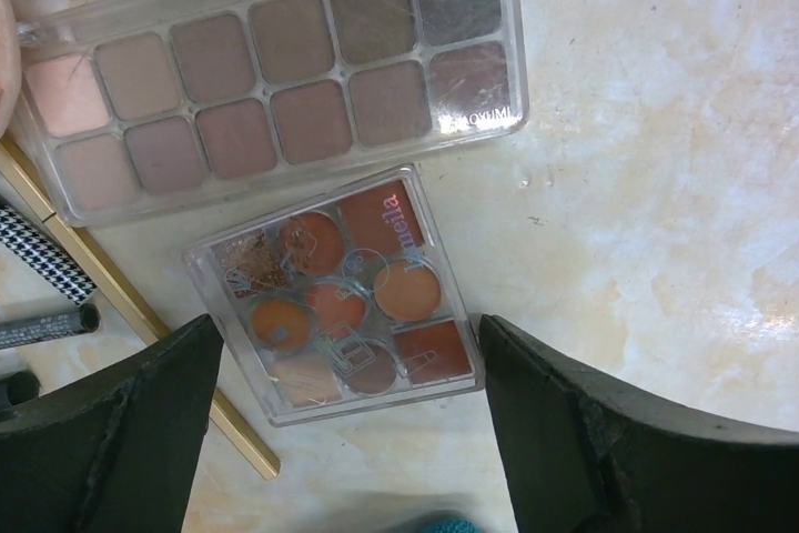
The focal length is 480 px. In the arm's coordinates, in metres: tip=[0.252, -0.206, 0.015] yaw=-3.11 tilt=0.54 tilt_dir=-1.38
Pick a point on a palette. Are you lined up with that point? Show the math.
Palette: pixel (212, 104)
Going straight down, the gripper lands at: (349, 328)
Offset right in the picture ≈ -0.038 m
Offset up in the picture ≈ 0.065 m
Picture right, in the arm's axes = (cos(yaw), sin(yaw)) = (cos(-3.11), sin(-3.11)) = (-1.000, -0.032)
Picture up, in the arm's axes = (-sin(yaw), cos(yaw)) = (0.032, -1.000)
Move = offset right × picture right + offset up × picture up = -0.038 × (-1.000, -0.032) + 0.065 × (0.032, -1.000) = (0.040, -0.064) m
New position = tip + move = (0.252, -0.206) + (0.040, -0.064) = (0.292, -0.270) m
Length of the move = √(0.040² + (-0.064)²) = 0.075 m
Lined up (within 0.02 m)? 0.075 ≥ 0.02, so no
